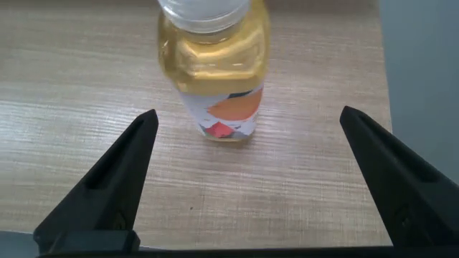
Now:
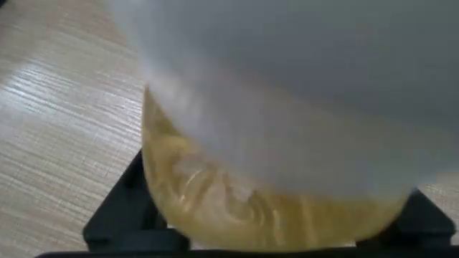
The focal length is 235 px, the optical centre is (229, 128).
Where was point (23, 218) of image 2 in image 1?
[31, 182]
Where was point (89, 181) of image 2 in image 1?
[71, 147]
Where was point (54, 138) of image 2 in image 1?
[37, 126]
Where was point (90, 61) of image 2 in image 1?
[48, 66]
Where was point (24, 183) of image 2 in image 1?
[25, 160]
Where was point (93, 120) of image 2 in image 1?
[62, 106]
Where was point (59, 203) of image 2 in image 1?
[54, 166]
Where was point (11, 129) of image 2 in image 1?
[2, 128]
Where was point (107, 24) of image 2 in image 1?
[53, 35]
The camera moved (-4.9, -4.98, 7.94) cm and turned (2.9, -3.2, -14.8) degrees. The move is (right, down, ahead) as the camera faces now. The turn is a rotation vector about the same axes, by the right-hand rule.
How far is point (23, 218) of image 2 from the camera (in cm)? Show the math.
In image 1: (31, 182)
Lens distortion: small
Corrected for the turn = (31, 182) rotated by (-2.9, 3.2, 14.8) degrees = (43, 143)
Disparity in y = 143 − 218 = -75 px
Pixels from centre = 143 − 128 = 15 px
Depth = (focal length × move down − pixels from centre × move ahead) ÷ disparity = (235 × (-4.98) − 15 × 7.94) ÷ (-75) = (-1170.3 − 119.1) ÷ (-75) = -1289.4 ÷ (-75) = 17.2 cm
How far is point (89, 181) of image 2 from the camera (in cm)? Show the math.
In image 1: (71, 147)
Lens distortion: small
Corrected for the turn = (71, 147) rotated by (-2.9, 3.2, 14.8) degrees = (88, 120)
Disparity in y = 120 − 181 = -61 px
Pixels from centre = 120 − 128 = -8 px
Depth = (focal length × move down − pixels from centre × move ahead) ÷ disparity = (235 × (-4.98) − (-8) × 7.94) ÷ (-61) = (-1170.3 − (-63.52)) ÷ (-61) = -1106.78 ÷ (-61) = 18.1 cm
